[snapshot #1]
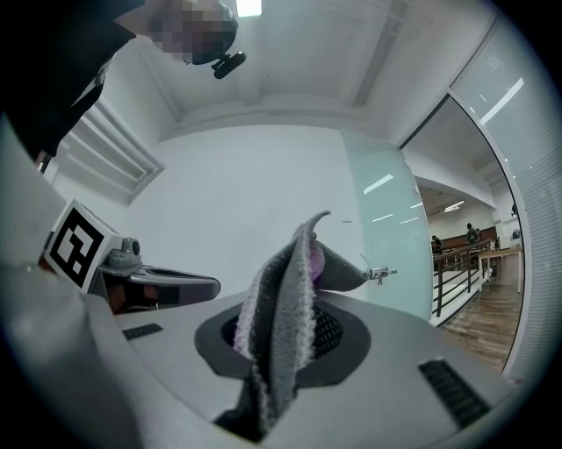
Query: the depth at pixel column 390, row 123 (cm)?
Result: 126
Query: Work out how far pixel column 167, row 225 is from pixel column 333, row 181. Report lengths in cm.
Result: 154
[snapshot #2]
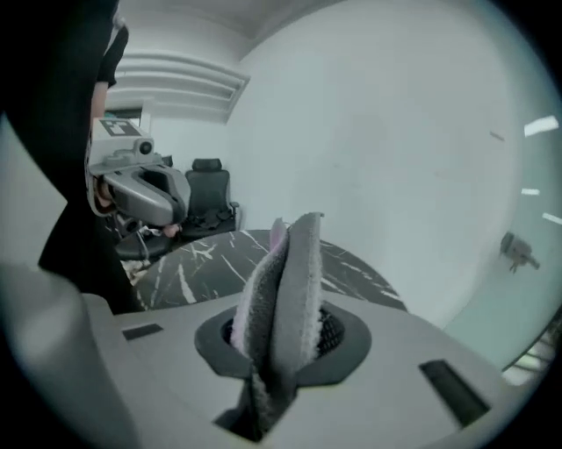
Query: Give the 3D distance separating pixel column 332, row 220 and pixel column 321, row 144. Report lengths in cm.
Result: 46
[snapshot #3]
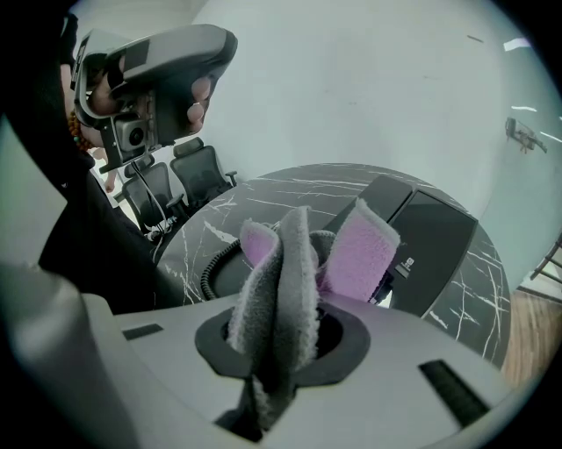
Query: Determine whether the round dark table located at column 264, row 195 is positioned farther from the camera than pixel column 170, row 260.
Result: yes
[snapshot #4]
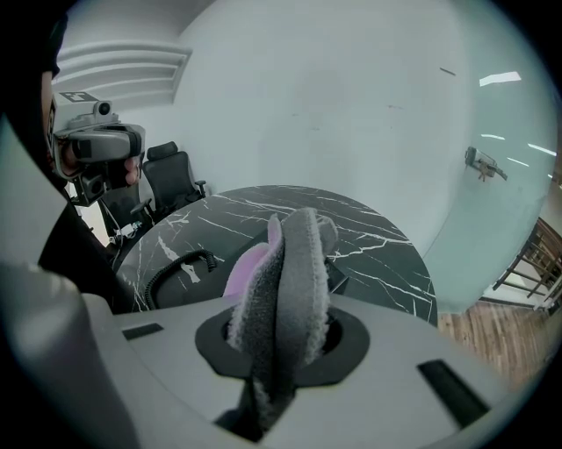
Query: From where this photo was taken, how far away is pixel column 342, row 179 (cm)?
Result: 66
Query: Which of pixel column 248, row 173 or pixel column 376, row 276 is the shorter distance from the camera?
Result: pixel column 376, row 276
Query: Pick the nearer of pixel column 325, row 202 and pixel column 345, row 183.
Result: pixel column 325, row 202
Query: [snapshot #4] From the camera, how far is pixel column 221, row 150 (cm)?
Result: 98
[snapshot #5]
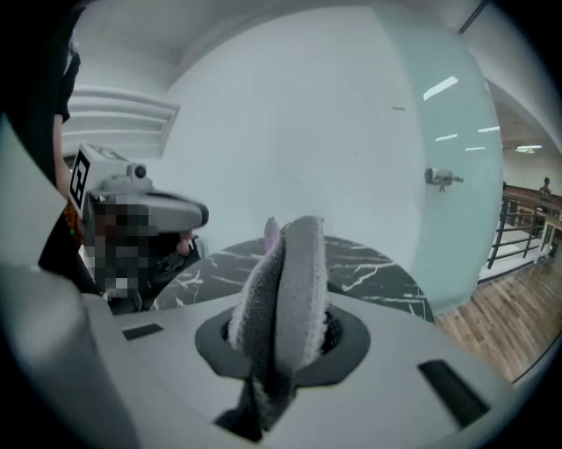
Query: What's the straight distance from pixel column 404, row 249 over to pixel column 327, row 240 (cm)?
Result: 59
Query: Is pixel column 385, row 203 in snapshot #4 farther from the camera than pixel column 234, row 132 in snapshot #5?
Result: no
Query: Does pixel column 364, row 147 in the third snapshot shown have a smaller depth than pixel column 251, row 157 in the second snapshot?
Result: yes
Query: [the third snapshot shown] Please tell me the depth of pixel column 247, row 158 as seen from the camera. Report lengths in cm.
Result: 111
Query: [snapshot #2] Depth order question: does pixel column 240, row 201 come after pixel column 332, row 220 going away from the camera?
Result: yes
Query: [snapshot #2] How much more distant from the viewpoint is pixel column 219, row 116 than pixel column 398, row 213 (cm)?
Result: 84
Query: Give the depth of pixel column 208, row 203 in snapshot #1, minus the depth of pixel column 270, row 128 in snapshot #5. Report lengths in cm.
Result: 25
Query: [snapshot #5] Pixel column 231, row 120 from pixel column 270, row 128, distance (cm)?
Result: 36
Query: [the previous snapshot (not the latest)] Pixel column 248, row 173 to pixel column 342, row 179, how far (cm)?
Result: 67
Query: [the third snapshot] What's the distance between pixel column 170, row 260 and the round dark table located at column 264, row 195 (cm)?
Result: 30
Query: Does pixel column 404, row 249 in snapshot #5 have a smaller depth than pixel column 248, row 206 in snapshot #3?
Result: no
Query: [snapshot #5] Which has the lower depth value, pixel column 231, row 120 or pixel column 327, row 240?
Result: pixel column 327, row 240
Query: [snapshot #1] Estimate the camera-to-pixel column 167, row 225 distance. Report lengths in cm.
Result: 98
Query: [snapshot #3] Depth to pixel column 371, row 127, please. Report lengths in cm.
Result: 50
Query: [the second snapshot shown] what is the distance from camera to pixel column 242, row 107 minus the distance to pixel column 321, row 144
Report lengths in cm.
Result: 46
